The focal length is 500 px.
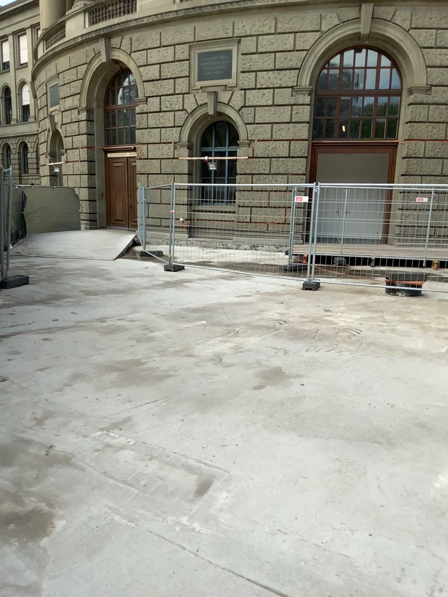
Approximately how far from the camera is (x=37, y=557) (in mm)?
2002

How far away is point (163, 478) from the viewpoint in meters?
2.60

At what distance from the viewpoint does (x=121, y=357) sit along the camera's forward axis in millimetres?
4672

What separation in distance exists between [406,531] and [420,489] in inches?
16.2

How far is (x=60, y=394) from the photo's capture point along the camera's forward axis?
3721 mm

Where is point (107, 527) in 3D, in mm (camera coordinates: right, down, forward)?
(-520, 1019, 2189)

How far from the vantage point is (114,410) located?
3.45 m

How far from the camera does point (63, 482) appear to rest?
253 centimetres

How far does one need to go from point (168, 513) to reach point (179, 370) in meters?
2.09

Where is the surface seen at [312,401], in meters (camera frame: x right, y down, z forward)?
(0.67, 0.80, 3.77)

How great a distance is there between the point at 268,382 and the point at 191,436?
1.20m

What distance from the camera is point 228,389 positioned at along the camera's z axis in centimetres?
395

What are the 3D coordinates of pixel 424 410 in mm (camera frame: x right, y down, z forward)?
(1490, 849, 3695)

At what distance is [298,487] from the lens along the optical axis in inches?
101

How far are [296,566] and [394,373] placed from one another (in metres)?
2.83

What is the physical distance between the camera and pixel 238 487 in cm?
254

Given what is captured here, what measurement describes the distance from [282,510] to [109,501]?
2.72 feet
